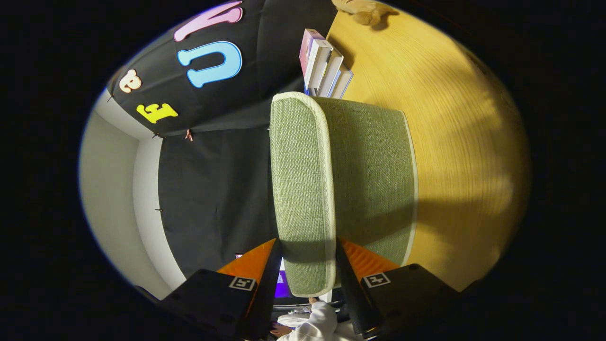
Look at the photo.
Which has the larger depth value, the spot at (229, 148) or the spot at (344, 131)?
The spot at (229, 148)

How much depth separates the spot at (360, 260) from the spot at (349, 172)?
5.6 centimeters

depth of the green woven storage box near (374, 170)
15.2 centimeters

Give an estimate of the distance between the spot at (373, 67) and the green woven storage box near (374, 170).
24.2 centimeters

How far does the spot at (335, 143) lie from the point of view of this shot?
14.1 centimeters

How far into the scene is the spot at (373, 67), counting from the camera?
20.0 centimeters

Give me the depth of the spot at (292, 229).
12.0 centimeters

